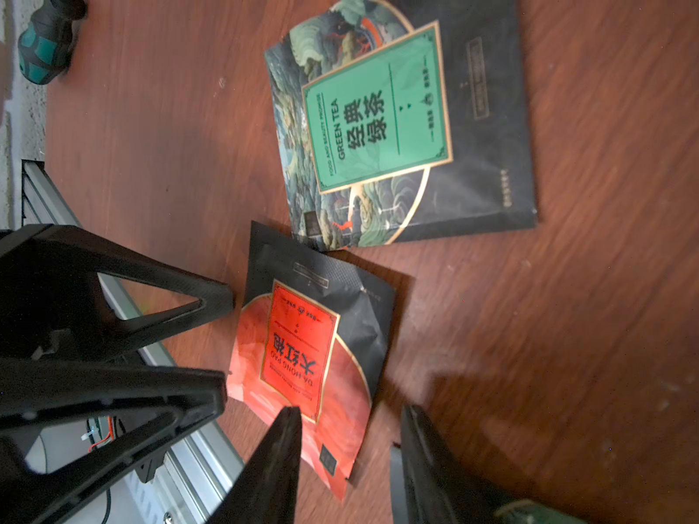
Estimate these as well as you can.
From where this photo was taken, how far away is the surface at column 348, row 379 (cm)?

11.8 cm

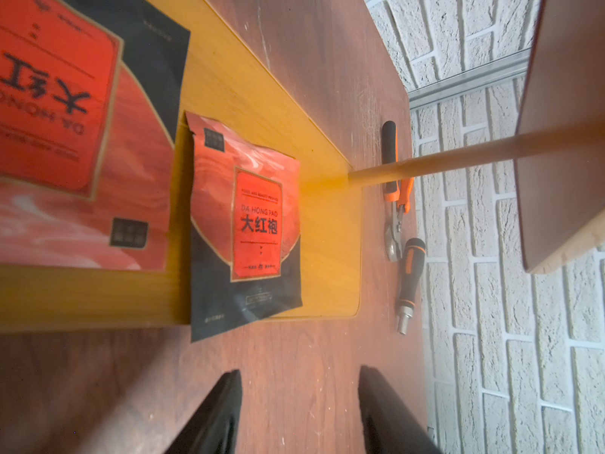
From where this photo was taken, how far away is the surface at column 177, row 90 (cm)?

10.3 cm

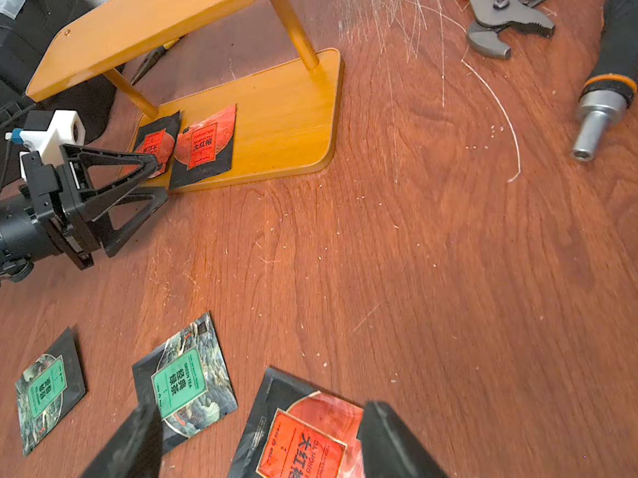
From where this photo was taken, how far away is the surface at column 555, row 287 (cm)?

23.4 cm

